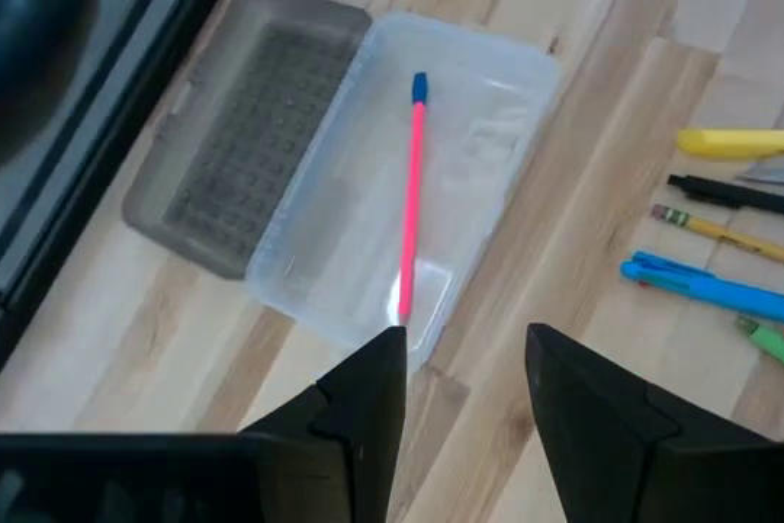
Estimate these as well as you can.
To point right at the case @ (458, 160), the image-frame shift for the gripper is up.
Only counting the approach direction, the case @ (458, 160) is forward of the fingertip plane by 23.4 cm.
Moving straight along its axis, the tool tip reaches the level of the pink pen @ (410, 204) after 21.7 cm.
